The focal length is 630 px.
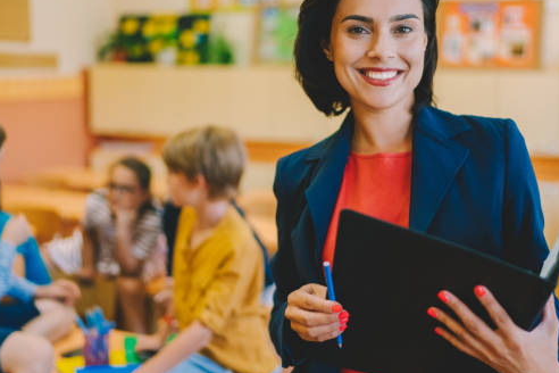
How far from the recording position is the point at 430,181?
0.96 m

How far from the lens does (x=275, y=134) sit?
202 inches

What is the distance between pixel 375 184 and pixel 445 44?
156 inches

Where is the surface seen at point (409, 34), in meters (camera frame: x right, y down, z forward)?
(0.21, -0.24, 1.01)

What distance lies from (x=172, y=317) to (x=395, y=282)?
1375 millimetres

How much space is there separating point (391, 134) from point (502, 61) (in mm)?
3882

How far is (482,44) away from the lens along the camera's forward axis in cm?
462

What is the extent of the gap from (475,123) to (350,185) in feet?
0.75

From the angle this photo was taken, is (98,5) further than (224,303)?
Yes

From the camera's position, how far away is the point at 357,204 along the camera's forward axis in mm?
1057

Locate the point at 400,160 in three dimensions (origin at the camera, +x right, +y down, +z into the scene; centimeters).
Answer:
(20, -4, 105)

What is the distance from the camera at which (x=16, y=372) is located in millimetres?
1655

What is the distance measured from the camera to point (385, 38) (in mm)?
997

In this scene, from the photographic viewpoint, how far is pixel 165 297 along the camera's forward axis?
226cm

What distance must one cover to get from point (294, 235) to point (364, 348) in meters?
0.21

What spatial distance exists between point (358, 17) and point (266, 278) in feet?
3.64

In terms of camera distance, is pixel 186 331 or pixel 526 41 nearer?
pixel 186 331

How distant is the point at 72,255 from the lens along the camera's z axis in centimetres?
350

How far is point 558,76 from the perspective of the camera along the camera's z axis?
434 cm

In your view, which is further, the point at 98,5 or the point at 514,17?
the point at 98,5

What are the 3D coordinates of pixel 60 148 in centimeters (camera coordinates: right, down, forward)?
(-190, -33, 548)

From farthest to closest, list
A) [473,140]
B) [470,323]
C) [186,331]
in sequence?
[186,331] > [473,140] > [470,323]

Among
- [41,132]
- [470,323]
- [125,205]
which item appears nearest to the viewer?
[470,323]
